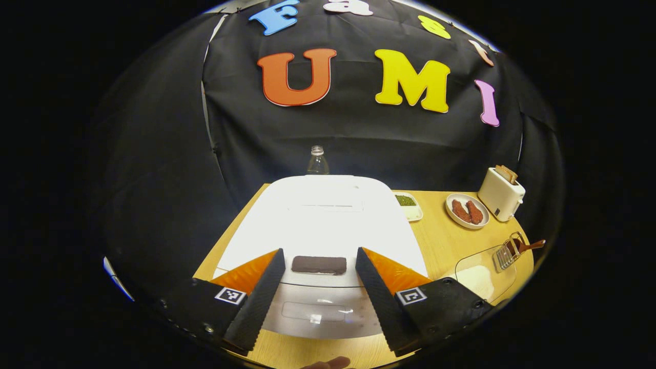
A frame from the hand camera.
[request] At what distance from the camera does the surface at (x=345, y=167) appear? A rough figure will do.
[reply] ~67 centimeters.
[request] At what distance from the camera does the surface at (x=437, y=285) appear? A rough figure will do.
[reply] ~6 centimeters.
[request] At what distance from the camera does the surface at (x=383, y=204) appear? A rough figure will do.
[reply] ~23 centimeters.
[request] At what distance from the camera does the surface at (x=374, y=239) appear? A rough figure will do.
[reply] ~17 centimeters.
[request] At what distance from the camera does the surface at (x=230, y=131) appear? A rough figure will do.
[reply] ~59 centimeters.
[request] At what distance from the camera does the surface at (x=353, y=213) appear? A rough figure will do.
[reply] ~22 centimeters.
